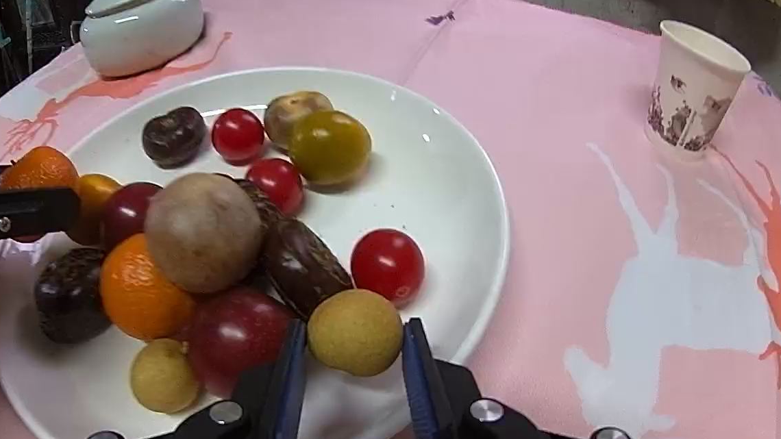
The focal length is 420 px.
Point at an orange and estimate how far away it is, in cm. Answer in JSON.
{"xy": [151, 309], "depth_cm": 13.6}
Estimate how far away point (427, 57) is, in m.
0.32
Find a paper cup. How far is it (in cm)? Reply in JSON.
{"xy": [699, 77], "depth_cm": 18.5}
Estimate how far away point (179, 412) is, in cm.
14.0
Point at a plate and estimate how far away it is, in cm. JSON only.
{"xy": [429, 182], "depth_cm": 21.1}
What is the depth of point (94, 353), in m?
0.16
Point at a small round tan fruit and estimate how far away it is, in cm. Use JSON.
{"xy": [353, 330], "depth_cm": 11.0}
